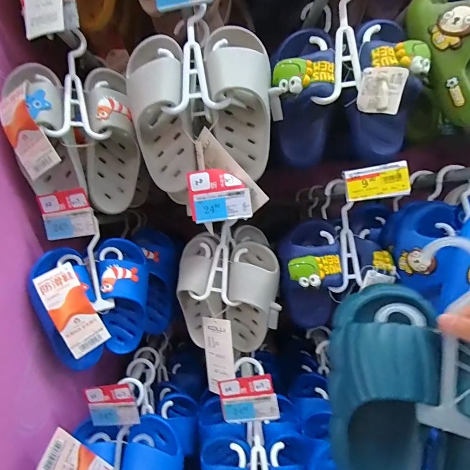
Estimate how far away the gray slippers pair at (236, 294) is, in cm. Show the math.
Edge pixels: (203, 232), (203, 348)
Physical size ≈ 21.5 cm
Apparent size = 348 - 232 = 116 px
Focal length ≈ 300 px
Depth = focal length × physical size / apparent size = 300 × 21.5 / 116 = 55.6 cm
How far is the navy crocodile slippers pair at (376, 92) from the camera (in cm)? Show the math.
Edge pixels: (271, 72), (428, 72)
Physical size ≈ 21.7 cm
Apparent size = 428 - 271 = 157 px
Depth = focal length × physical size / apparent size = 300 × 21.7 / 157 = 41.5 cm
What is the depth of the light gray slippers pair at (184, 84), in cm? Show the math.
Edge pixels: (170, 36), (170, 194)
Physical size ≈ 23.3 cm
Apparent size = 194 - 36 = 158 px
Depth = focal length × physical size / apparent size = 300 × 23.3 / 158 = 44.2 cm
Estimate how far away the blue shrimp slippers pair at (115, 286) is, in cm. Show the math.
Edge pixels: (73, 249), (73, 370)
Physical size ≈ 20.4 cm
Apparent size = 370 - 249 = 121 px
Depth = focal length × physical size / apparent size = 300 × 20.4 / 121 = 50.6 cm
